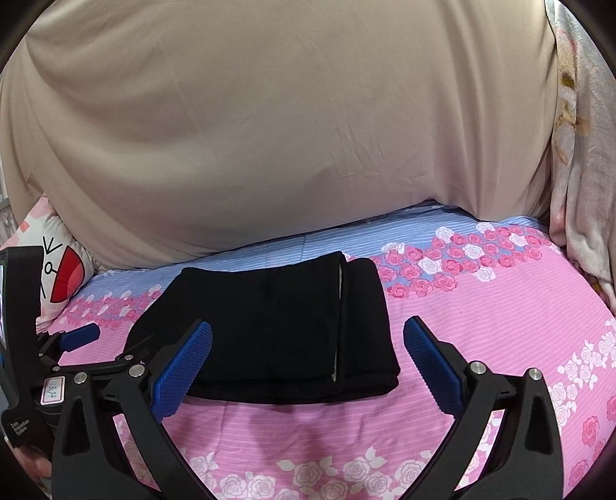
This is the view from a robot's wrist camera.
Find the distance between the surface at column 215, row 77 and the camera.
21.5 cm

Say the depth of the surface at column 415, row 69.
21.4 cm

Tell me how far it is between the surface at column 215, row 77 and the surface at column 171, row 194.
18.4 cm

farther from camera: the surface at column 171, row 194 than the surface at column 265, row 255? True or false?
false

